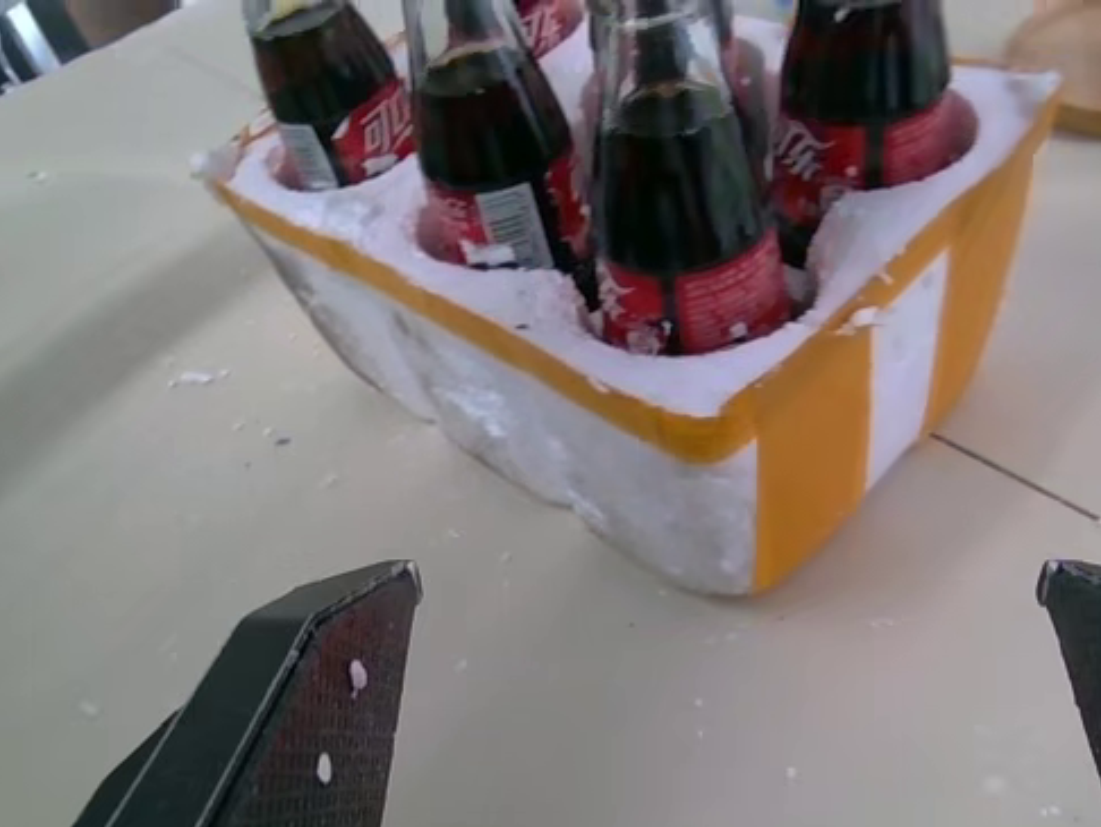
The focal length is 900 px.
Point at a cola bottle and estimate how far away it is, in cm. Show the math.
Position in the image: (336, 96)
Edge pixels: (268, 101), (393, 65)
Apparent span = sqrt((393 - 268)^2 + (101 - 65)^2) = 130 px
Physical span: about 4.4 cm
Distance = focal length * physical span / apparent span = 900 * 4.4 / 130 = 30.5 cm
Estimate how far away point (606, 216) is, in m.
0.217
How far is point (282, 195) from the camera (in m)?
0.308
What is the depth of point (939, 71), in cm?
24.0
